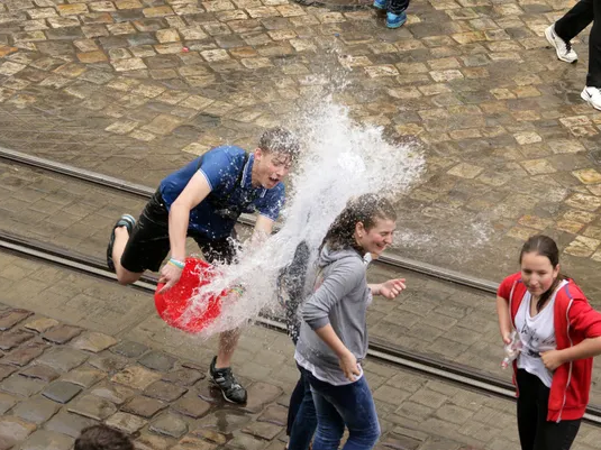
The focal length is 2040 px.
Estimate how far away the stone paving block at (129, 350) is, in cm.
1377.3
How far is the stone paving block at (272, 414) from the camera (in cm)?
1277.9
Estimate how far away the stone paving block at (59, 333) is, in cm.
1391.7
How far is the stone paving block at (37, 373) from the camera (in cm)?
1315.8
